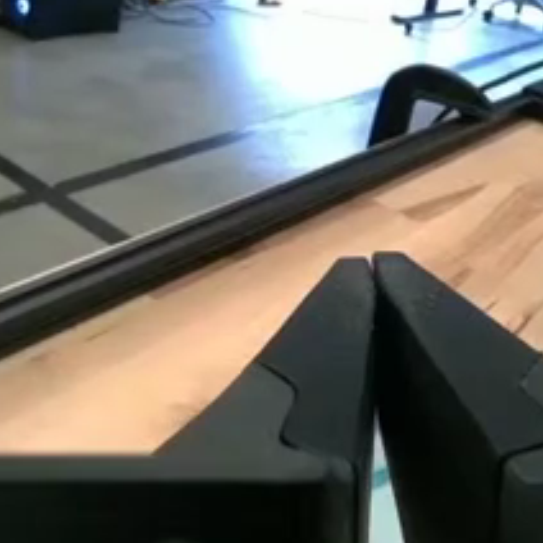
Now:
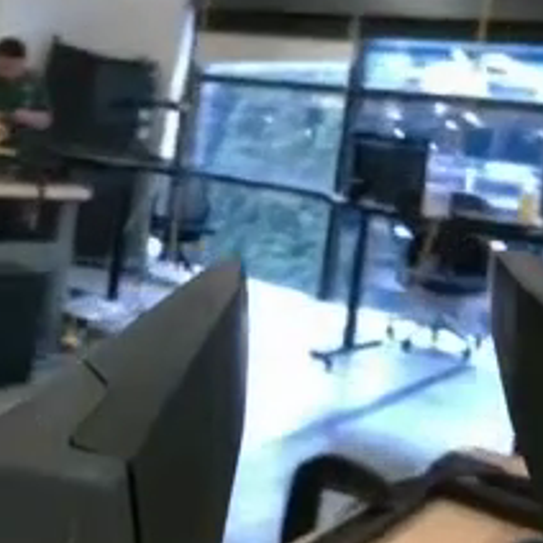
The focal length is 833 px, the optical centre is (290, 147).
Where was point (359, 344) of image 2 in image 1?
[441, 12]
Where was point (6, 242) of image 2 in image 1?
out of view
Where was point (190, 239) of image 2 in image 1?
out of view
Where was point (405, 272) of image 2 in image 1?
out of view
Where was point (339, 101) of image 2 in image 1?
out of view
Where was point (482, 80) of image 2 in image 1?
out of view
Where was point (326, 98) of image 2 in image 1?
out of view
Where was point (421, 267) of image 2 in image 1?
out of view
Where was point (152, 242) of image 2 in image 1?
out of view
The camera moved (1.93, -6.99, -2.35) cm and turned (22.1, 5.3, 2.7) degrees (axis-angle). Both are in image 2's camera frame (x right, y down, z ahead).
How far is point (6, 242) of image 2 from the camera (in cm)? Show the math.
Match in image 1: out of view, so can't triangulate
Depth ~ 385.9 cm
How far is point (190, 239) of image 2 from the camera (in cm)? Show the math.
Match in image 1: out of view, so can't triangulate
Depth ~ 587.9 cm
